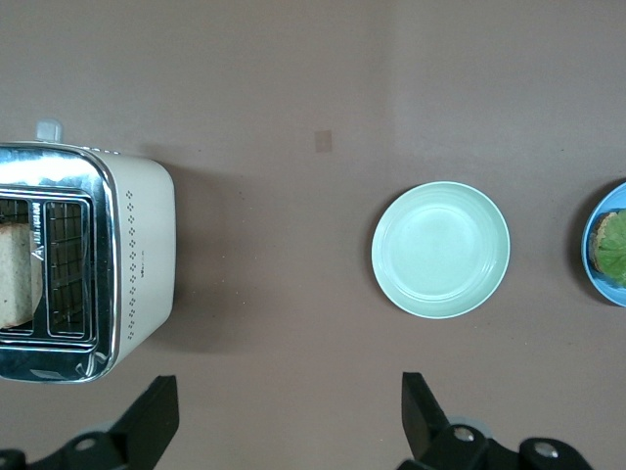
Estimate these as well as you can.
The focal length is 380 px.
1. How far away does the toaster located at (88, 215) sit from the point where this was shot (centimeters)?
36.9
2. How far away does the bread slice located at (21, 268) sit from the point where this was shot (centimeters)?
37.9
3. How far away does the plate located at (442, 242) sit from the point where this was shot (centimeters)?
55.3
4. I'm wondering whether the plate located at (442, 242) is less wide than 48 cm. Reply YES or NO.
YES
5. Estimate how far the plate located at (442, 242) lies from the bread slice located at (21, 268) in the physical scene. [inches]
20.2
